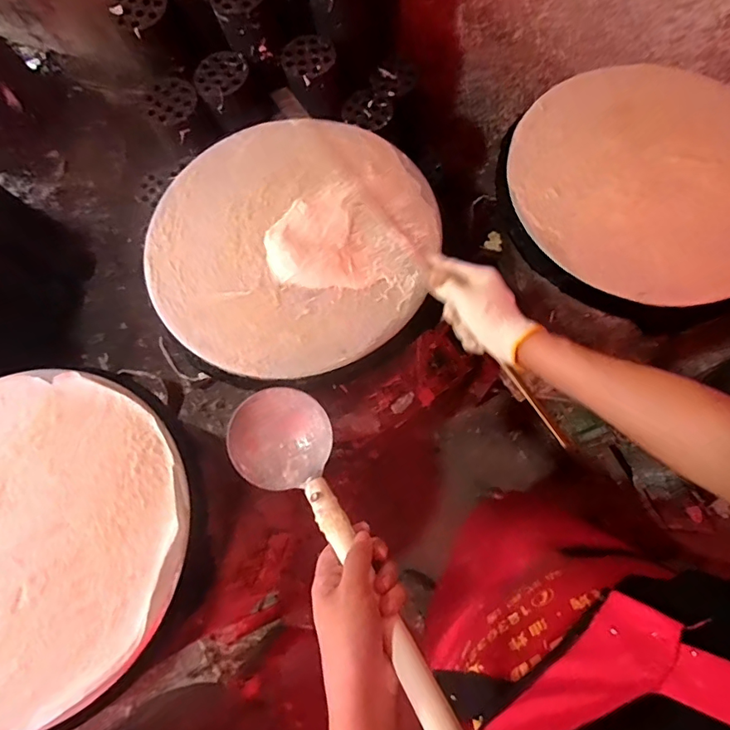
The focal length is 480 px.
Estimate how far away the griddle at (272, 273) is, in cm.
60.7
